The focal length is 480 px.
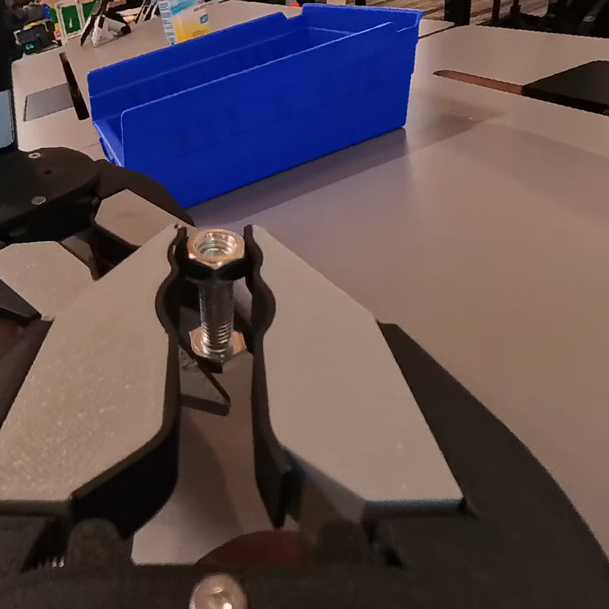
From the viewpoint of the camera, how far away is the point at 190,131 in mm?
373

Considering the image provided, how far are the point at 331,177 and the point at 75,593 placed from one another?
0.412 metres

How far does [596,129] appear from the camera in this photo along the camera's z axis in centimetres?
43.7

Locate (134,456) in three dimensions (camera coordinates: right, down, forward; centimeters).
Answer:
(-2.5, 2.1, 6.7)

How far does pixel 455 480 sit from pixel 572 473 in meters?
0.165

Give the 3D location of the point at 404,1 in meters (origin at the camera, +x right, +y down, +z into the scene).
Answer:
(0.902, -2.959, 4.711)

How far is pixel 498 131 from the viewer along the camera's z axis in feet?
1.509

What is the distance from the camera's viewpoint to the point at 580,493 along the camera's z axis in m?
0.207

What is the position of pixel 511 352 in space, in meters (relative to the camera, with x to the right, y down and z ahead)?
(0.096, 0.021, 0.262)

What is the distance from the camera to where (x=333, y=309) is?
102 mm

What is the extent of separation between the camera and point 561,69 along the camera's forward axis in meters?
0.557

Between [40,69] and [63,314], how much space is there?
1429mm

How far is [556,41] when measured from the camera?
63.5 centimetres

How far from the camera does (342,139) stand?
0.464 metres

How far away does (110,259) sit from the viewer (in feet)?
0.593
